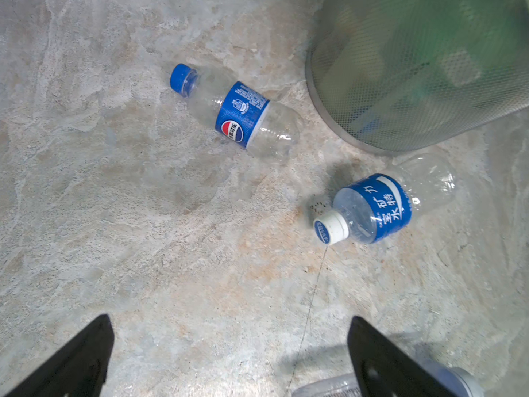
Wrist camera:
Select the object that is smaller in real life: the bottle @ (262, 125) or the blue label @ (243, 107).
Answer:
the blue label
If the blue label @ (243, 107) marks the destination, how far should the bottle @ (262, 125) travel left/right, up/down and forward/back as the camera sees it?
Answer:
left 0.020 meters / up 0.018 meters / forward 0.000 meters
